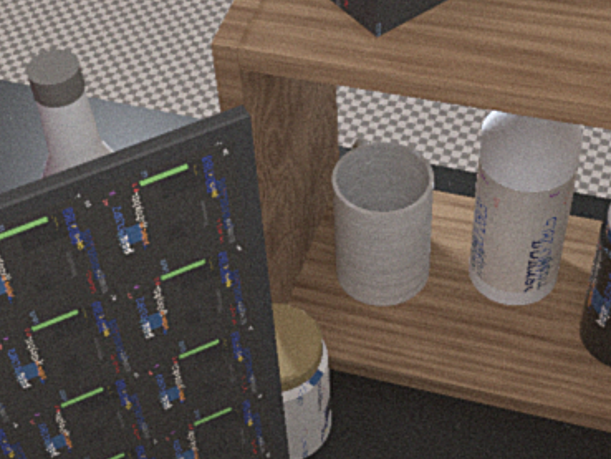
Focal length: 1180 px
> Along the viewing direction, how far away is the point at column 312, row 328?
~77.7 cm.
> Along the viewing direction, how far away is the point at column 593, row 376?
~84.6 cm.
> Along the viewing direction, how far away is the point at column 123, row 14?
~251.6 cm.
> Along the viewing direction, how far away is the point at column 472, row 383?
~84.7 cm.
